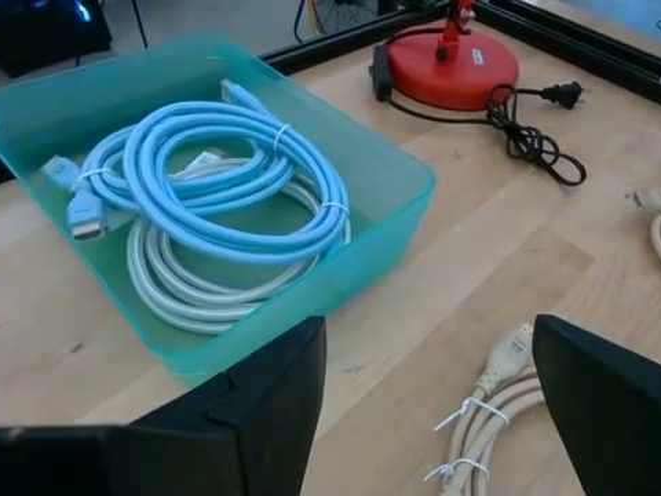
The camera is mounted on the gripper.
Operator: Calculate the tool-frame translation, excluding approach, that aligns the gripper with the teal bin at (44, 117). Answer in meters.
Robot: 0.258 m to the left; 0.038 m up
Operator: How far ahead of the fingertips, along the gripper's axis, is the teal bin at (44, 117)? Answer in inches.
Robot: 9.3 in
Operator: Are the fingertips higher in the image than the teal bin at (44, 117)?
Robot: no
